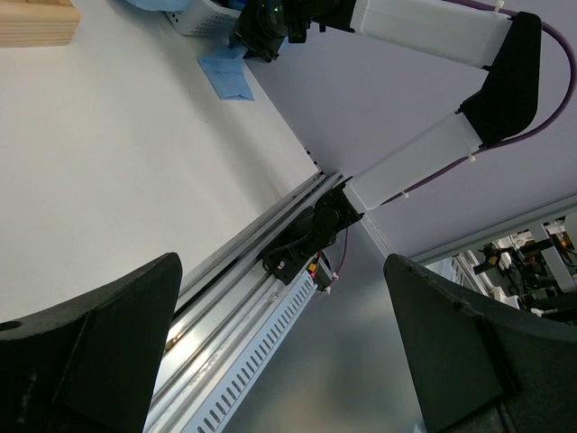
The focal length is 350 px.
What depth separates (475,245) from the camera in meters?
0.807

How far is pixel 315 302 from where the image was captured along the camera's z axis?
24.17 inches

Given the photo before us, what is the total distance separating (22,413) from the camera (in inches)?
2.49

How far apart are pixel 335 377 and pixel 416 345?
0.500 metres

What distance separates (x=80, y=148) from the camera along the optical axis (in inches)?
16.66

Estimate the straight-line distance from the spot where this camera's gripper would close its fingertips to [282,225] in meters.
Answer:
0.490

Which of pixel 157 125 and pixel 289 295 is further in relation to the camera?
pixel 289 295

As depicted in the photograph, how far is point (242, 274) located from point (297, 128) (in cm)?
48.6

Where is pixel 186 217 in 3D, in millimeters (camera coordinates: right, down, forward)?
(-145, -3, 493)

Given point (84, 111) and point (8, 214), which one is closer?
point (8, 214)

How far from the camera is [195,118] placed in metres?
0.594

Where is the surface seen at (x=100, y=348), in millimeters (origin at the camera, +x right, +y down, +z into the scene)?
(-46, 31, 85)

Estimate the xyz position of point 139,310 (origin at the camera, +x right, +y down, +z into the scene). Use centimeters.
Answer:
(-4.6, 2.8, 10.7)

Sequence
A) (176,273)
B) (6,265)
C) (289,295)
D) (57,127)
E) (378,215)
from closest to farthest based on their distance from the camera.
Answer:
1. (176,273)
2. (6,265)
3. (57,127)
4. (289,295)
5. (378,215)

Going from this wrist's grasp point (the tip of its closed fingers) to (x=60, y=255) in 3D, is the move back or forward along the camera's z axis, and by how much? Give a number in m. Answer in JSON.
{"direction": "forward", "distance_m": 0.210}

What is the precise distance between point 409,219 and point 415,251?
0.289 feet

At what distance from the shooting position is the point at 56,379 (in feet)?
0.225

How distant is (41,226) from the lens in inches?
14.05

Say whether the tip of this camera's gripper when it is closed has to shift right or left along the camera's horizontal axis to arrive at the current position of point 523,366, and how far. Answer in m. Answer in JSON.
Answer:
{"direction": "right", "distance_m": 0.046}

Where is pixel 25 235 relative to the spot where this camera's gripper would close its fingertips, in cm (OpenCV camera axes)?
(-25.9, -0.3, 19.4)

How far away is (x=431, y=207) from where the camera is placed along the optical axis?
82.7 cm

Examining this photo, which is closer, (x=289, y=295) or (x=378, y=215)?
(x=289, y=295)

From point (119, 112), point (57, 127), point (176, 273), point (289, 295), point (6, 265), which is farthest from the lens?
point (289, 295)

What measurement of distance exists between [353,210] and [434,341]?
43.7 cm

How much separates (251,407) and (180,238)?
235mm

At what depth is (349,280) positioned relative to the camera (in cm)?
71.6

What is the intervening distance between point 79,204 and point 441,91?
68.5 cm
